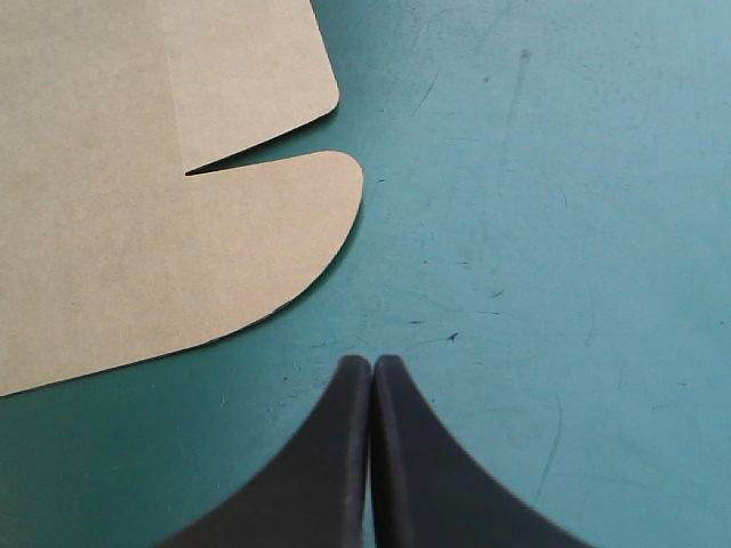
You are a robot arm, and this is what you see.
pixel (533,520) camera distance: 0.066m
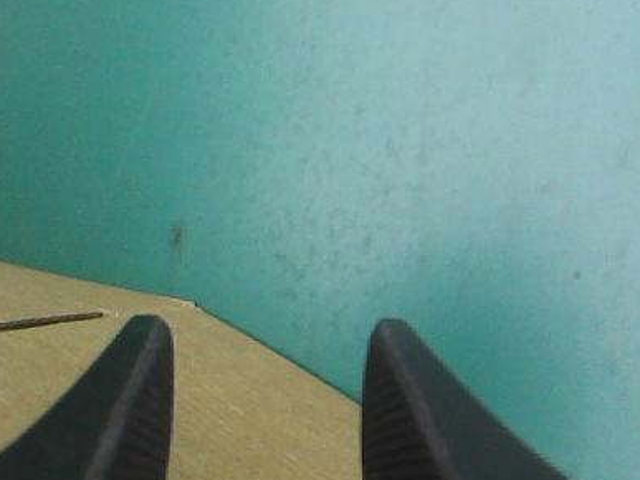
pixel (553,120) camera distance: 0.267m
